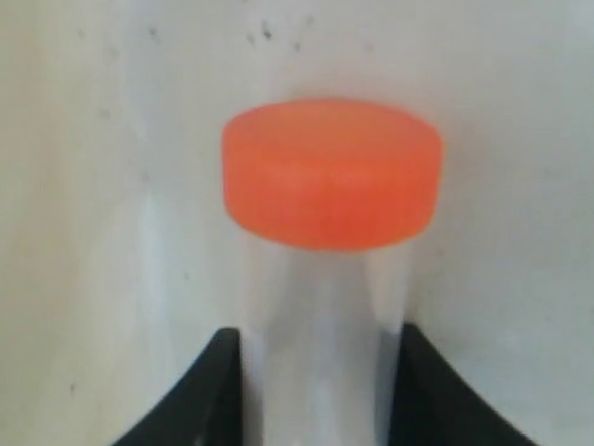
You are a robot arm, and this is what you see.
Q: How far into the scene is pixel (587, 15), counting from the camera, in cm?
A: 9.0 centimeters
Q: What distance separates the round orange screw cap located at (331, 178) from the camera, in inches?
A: 3.1 inches
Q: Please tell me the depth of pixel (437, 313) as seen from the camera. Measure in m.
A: 0.118 meters
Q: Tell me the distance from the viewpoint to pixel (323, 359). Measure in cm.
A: 9.8 centimeters
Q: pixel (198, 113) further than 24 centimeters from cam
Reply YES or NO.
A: NO
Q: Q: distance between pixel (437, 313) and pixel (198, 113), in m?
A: 0.060 meters
